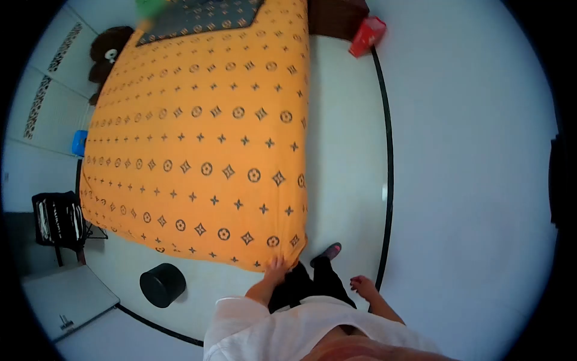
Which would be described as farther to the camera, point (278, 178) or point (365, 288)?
point (278, 178)

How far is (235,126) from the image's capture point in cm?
72.9

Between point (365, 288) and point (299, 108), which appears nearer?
point (365, 288)

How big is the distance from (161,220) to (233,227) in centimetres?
36.1

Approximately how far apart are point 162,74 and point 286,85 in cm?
69.3

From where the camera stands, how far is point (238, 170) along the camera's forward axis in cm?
71.8

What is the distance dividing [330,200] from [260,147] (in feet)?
2.503

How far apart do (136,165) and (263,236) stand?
732mm

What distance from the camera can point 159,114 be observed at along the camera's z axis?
0.725 meters

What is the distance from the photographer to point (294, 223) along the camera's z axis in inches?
29.07

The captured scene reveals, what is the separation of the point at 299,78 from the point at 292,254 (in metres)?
0.797

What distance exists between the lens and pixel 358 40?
3.474ft

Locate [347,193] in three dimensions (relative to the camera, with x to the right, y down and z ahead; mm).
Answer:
(470, 92, 1276)

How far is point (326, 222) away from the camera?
1274 millimetres

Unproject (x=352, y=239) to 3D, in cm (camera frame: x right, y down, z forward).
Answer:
(51.7, 43.0, 124.7)

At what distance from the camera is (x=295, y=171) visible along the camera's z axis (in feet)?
2.395

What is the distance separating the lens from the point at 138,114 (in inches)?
28.97

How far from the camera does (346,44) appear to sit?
50.70 inches

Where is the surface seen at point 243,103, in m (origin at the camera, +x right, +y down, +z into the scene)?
(-0.168, -0.334, 0.735)

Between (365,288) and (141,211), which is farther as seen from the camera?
(141,211)

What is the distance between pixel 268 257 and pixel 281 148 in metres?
0.455
